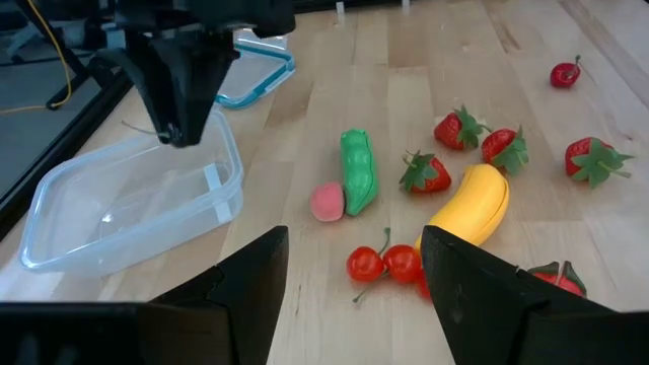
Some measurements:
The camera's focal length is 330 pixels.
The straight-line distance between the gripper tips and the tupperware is 29 centimeters.
